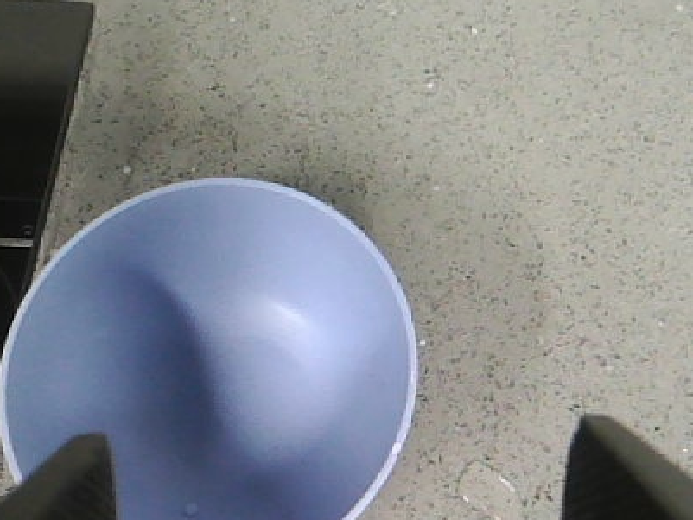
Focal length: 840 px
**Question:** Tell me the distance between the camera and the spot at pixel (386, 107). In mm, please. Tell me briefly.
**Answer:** The depth is 422 mm.

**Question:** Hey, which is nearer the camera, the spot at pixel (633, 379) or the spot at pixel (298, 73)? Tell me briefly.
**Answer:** The spot at pixel (633, 379) is closest.

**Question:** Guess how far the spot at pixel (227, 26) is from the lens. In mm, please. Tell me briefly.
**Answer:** 447 mm, roughly.

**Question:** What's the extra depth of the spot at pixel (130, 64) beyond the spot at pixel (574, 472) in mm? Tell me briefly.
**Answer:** I'd say 330 mm.

